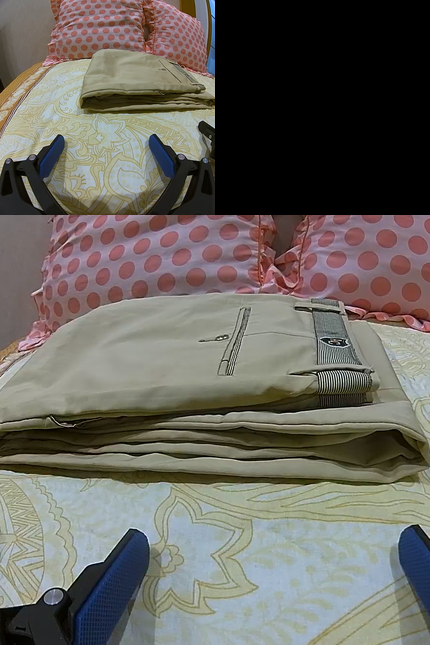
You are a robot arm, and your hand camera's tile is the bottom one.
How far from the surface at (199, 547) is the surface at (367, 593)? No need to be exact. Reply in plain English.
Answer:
The 3D distance between the surface at (367, 593) and the surface at (199, 547) comes to 3 inches.
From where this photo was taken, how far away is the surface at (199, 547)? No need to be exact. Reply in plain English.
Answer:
From the lens, the surface at (199, 547) is about 5 inches away.
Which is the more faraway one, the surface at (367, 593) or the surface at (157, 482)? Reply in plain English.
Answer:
Between the surface at (367, 593) and the surface at (157, 482), the greater distance from the camera belongs to the surface at (157, 482).
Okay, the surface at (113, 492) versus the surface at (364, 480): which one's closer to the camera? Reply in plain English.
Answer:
Of the surface at (113, 492) and the surface at (364, 480), the camera is closer to the surface at (364, 480).
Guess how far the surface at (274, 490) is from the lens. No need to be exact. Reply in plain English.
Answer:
The photo places the surface at (274, 490) at a depth of 5 inches.
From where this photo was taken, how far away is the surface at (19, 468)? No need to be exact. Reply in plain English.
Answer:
The surface at (19, 468) lies at roughly 7 inches from the camera.
